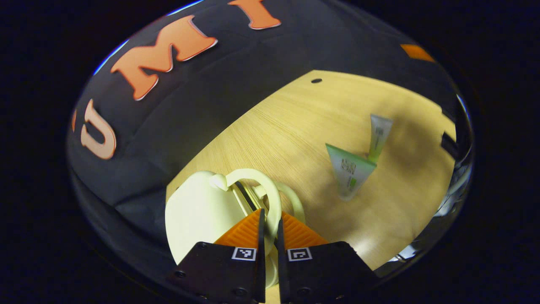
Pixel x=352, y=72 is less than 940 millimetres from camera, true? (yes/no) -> yes
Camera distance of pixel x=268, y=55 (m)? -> 0.447 metres
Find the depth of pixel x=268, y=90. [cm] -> 58.0 centimetres
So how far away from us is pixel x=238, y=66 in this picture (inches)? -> 17.4 inches
